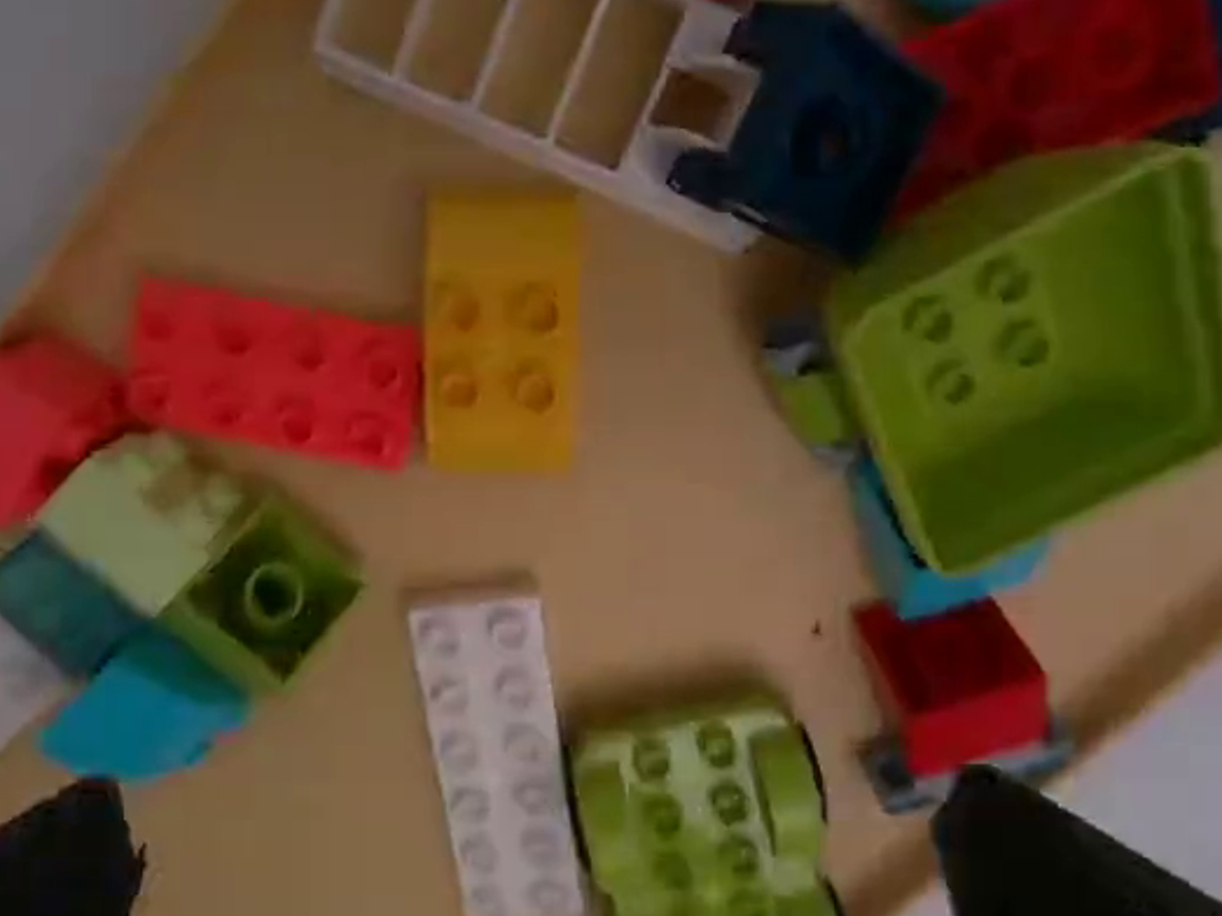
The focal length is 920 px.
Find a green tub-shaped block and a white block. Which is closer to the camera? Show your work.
Green tub-shaped block: pixel (1031, 356), depth ≈ 17.6 cm
White block: pixel (496, 762), depth ≈ 23.6 cm
Comparison: 17.6 < 23.6
Closer to the camera: green tub-shaped block
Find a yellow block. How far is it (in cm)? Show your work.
Location: (501, 332)
Edge pixels: (496, 471), (502, 188)
Size in pixels = √((502 - 496)² + (471 - 188)²) = 283 px
Physical size ≈ 6.0 cm
Depth = focal length × physical size / size in pixels = 920 × 6.0 / 283 = 19.5 cm
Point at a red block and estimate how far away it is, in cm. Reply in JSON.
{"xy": [276, 370], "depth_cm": 20.0}
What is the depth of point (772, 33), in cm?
15.4
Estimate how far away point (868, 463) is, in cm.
19.7
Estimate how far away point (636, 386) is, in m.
0.213
